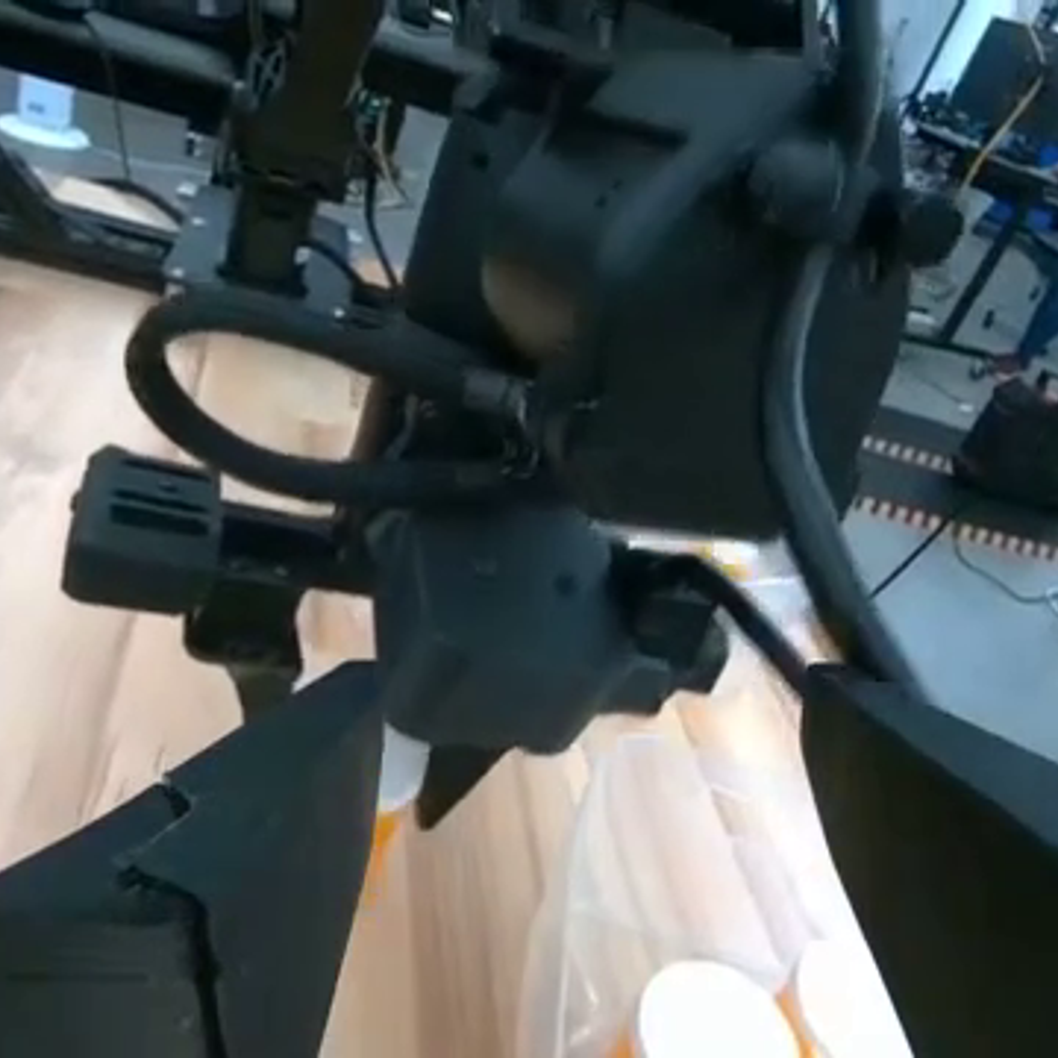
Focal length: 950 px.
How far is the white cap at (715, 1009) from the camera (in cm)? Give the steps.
True span ≈ 4.2 cm
Opposite edges: (639, 1009), (780, 1009)
Span in pixels = 780 − 639 = 141 px
Distance = focal length × true span ÷ span in pixels = 950 × 4.2 ÷ 141 = 28.3 cm
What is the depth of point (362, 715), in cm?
9.1
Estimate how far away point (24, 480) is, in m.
0.44
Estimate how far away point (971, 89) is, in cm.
424.5
